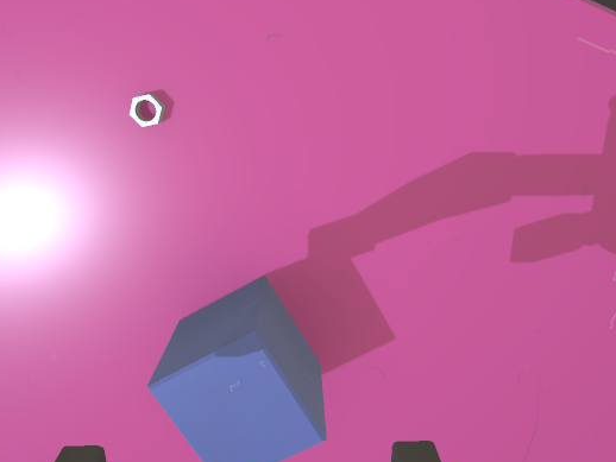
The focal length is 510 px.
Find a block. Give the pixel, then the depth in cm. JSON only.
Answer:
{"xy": [242, 384], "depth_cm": 14.9}

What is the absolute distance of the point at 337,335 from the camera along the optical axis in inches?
7.71

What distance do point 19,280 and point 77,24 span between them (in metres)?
0.10

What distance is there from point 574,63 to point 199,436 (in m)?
0.17

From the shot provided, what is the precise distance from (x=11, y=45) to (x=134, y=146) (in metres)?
0.05

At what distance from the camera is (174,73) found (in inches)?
6.60

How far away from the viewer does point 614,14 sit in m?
0.17

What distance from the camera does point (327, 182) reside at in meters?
0.18

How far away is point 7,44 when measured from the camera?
0.538 ft

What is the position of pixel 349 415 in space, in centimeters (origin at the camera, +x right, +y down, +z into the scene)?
(1.6, 7.4, 20.6)

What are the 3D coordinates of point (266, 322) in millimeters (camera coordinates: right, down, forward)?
(-13, 29, 160)

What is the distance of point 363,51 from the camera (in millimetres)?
167

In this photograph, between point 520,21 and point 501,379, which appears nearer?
point 520,21

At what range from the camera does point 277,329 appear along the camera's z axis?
0.17 meters

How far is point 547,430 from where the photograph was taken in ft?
0.69

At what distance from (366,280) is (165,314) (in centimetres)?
7.7

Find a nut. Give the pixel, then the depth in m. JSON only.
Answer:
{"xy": [137, 113], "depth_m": 0.168}
